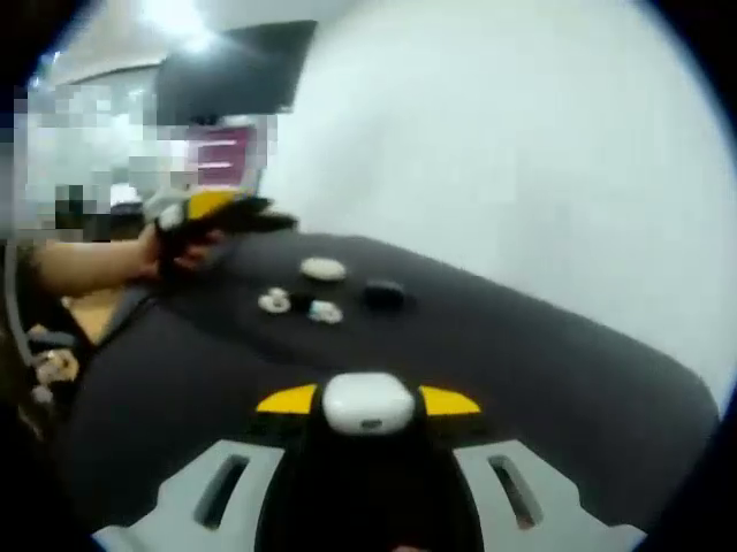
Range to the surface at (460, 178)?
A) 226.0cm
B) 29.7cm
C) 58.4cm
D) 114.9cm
C
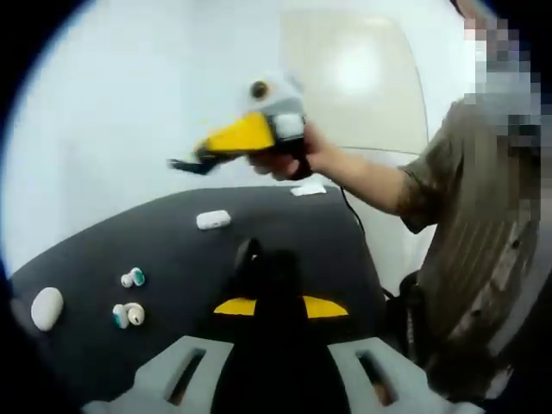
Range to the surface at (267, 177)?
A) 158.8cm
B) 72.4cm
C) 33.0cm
B
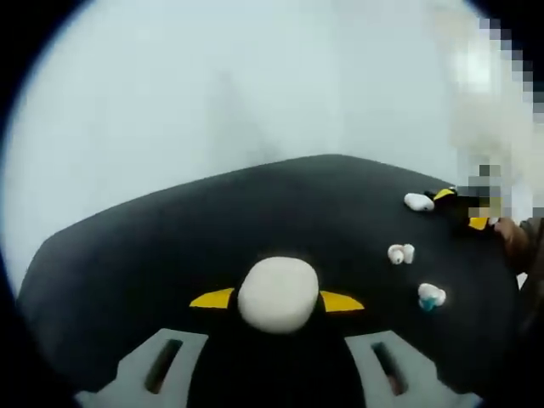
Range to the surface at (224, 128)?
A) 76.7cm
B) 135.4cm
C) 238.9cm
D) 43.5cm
D
